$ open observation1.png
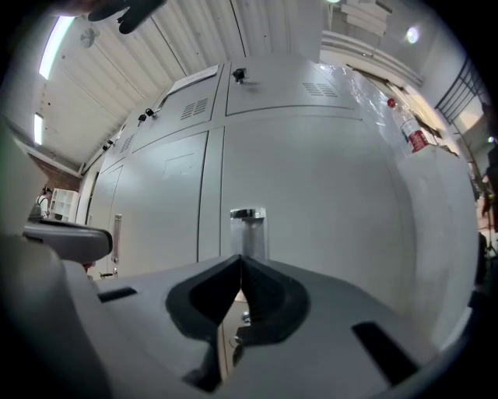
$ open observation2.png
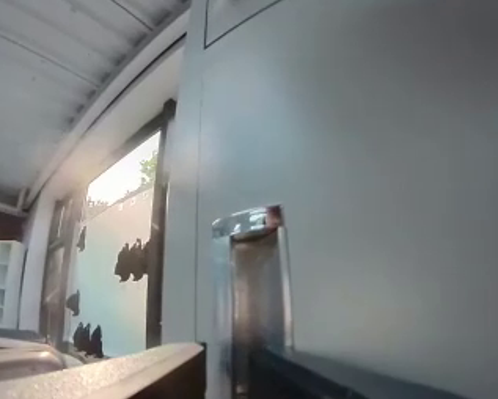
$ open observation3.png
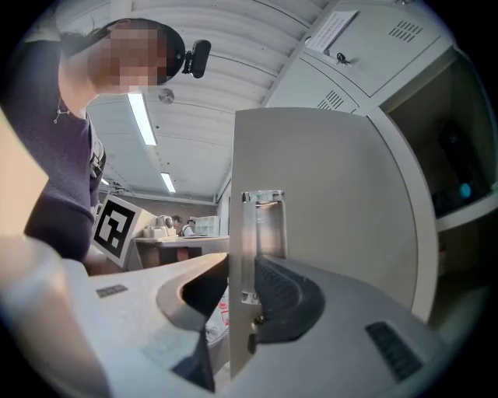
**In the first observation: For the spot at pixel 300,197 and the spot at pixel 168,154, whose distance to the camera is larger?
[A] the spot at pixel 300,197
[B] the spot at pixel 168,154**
B

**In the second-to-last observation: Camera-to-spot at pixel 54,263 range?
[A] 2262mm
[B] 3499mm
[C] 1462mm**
A

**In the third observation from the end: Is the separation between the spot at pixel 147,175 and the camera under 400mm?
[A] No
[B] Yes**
B

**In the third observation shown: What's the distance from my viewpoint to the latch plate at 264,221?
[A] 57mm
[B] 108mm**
B

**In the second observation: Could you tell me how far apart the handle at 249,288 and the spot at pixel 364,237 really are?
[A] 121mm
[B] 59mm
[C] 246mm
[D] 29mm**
B

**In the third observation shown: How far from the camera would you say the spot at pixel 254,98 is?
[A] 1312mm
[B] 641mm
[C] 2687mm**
A

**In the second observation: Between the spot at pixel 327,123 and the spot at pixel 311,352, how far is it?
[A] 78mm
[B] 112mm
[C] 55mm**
B

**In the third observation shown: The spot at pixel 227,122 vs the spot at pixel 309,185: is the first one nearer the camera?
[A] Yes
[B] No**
B

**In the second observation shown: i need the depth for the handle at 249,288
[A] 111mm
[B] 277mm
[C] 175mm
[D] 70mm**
A

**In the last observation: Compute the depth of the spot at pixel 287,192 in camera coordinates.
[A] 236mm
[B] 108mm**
B

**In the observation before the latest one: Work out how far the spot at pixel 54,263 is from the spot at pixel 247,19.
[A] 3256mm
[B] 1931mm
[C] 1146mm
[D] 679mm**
A

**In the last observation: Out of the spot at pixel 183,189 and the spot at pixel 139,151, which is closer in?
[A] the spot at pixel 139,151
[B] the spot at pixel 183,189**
A

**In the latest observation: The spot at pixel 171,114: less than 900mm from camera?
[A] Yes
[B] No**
B

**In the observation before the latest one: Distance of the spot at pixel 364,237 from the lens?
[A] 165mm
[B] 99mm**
B

